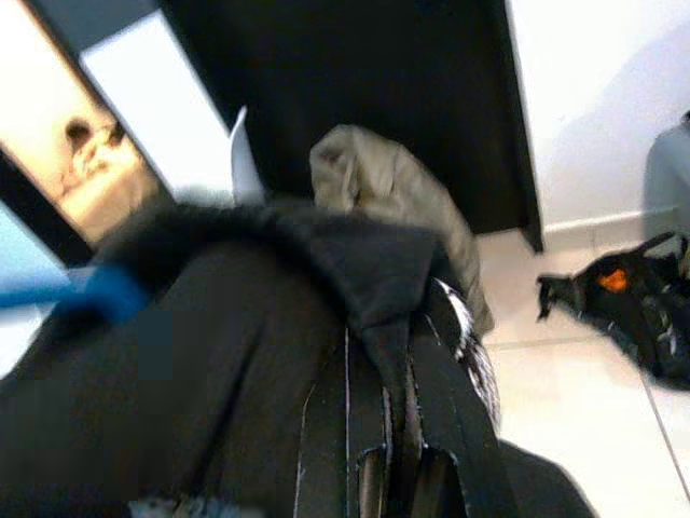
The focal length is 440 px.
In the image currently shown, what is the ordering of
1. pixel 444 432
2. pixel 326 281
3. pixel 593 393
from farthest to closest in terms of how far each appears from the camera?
1. pixel 593 393
2. pixel 326 281
3. pixel 444 432

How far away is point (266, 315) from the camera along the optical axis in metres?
0.101

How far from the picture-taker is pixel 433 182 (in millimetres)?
1117

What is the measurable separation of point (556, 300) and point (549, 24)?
623 millimetres

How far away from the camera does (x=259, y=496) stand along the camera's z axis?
0.082 meters

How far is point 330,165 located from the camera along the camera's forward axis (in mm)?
1150

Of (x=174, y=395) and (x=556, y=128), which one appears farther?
(x=556, y=128)

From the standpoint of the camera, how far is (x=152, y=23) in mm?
1129

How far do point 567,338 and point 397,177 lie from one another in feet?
1.787

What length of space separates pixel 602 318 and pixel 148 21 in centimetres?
131.1

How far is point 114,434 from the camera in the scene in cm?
8.7

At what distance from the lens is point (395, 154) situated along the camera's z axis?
3.658 feet

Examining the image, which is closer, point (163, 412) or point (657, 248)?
point (163, 412)

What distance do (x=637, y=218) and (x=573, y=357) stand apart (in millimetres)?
418

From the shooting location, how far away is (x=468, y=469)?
0.209ft

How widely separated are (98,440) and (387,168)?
1048 mm

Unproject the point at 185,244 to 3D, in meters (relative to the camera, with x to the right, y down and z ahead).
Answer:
(-0.043, -0.002, 0.119)

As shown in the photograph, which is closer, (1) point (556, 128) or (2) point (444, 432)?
(2) point (444, 432)

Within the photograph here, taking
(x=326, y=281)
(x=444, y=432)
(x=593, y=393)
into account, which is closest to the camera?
(x=444, y=432)

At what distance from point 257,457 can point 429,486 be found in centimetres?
3.5

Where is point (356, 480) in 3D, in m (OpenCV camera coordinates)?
(0.002, 0.033, 0.063)

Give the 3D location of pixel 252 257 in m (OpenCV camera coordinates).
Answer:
(-0.023, 0.001, 0.111)

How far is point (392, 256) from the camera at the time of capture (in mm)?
102
